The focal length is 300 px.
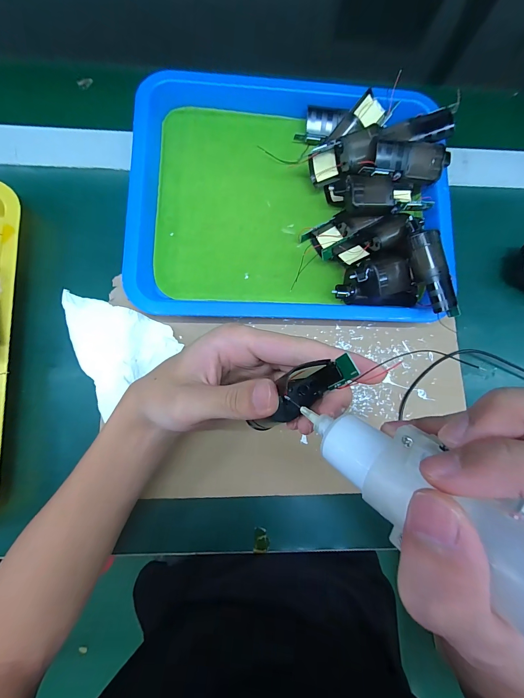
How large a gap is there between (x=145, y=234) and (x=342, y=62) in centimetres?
79.1

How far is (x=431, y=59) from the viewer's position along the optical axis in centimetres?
68.6

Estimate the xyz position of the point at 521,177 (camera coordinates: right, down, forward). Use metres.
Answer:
(0.323, -0.214, 0.377)

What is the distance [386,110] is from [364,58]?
609mm

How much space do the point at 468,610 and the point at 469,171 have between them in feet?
1.609

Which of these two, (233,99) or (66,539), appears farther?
(233,99)

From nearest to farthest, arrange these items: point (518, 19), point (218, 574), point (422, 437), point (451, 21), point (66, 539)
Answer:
point (422, 437)
point (66, 539)
point (218, 574)
point (451, 21)
point (518, 19)

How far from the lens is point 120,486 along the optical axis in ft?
0.730

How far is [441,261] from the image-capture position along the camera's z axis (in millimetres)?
296

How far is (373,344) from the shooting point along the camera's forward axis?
1.063ft

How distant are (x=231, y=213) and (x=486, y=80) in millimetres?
1215

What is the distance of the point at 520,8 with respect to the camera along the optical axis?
81.6 centimetres

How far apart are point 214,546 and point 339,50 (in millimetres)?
1026

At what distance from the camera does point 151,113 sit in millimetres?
316

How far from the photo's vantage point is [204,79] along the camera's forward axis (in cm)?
32.4

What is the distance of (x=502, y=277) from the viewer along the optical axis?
34.6cm

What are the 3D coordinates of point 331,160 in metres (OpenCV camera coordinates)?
(0.074, -0.201, 0.322)

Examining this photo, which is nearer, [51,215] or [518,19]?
[51,215]

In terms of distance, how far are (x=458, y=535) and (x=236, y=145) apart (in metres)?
0.390

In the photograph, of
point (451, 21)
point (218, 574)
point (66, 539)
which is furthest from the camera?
point (451, 21)

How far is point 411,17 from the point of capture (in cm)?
65.5

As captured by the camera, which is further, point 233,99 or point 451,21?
point 451,21

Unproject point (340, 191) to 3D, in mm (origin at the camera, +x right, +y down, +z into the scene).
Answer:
(80, -160, 309)
